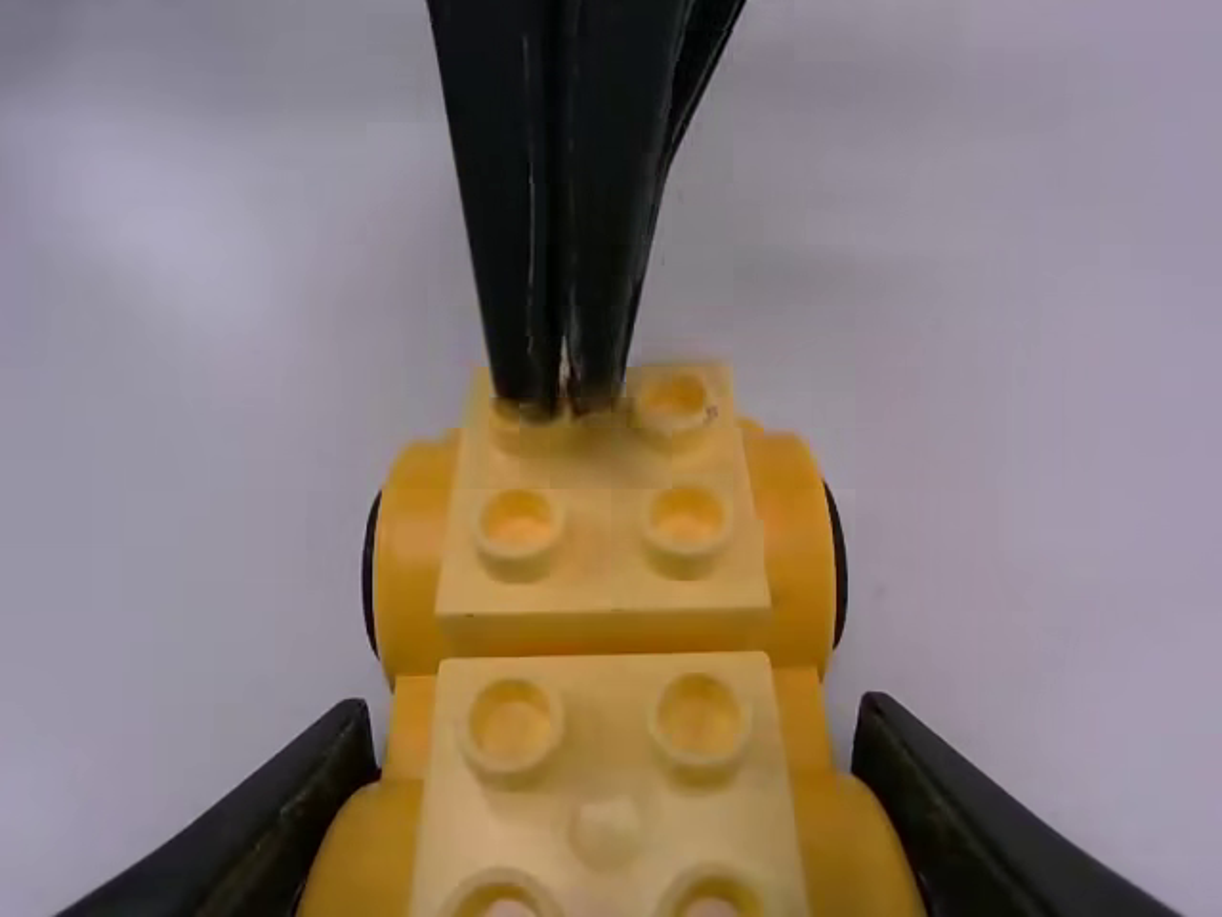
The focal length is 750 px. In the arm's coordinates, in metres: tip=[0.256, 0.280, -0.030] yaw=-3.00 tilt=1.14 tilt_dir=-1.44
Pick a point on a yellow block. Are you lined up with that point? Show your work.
Yellow block: at (608, 784)
Spot straight below the gripper: (618, 742)
Offset right in the picture: about -0.001 m
Offset up in the picture: about -0.013 m
Picture right, in the arm's axes = (cos(yaw), sin(yaw)) = (cos(-3.00), sin(-3.00)) = (-0.990, -0.141)
Picture up, in the arm's axes = (-sin(yaw), cos(yaw)) = (0.141, -0.990)
Move = offset right * picture right + offset up * picture up = -0.001 * (-0.990, -0.141) + (-0.013) * (0.141, -0.990) = (-0.001, 0.013) m
New position = tip + move = (0.256, 0.280) + (-0.001, 0.013) = (0.255, 0.293) m
Length of the move = sqrt((-0.001)^2 + 0.013^2) = 0.013 m
Lined up (within 0.02 m)? 0.013 < 0.02, so yes
